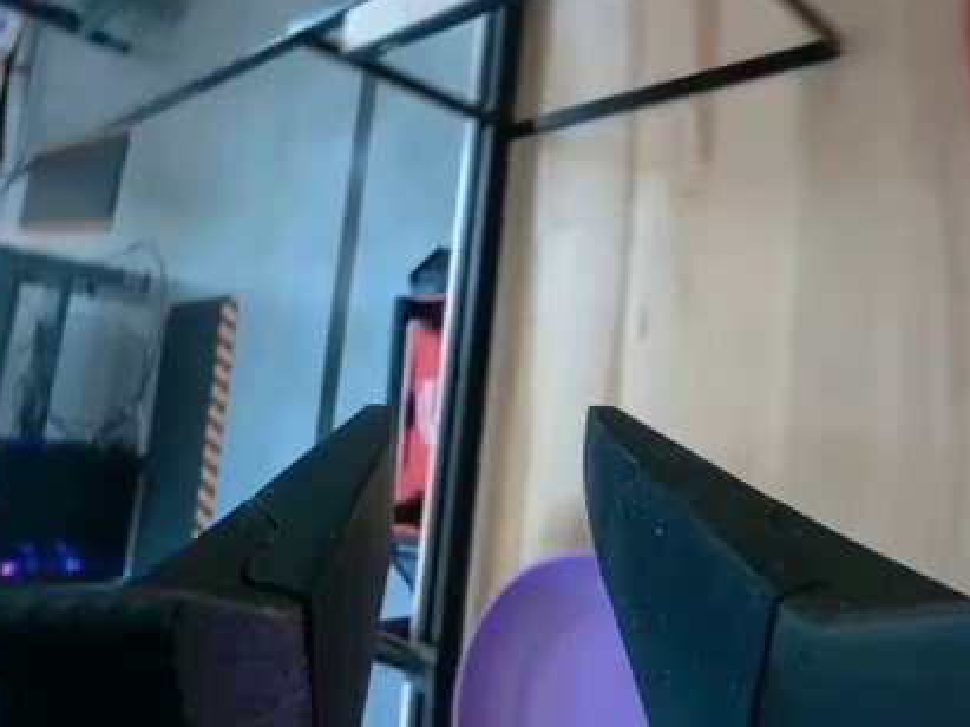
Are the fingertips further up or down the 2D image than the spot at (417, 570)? Up.
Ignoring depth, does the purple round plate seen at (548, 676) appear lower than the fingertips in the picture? Yes.
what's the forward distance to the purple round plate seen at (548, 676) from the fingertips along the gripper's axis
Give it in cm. 22.2 centimetres.
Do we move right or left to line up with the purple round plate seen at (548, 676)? Right.
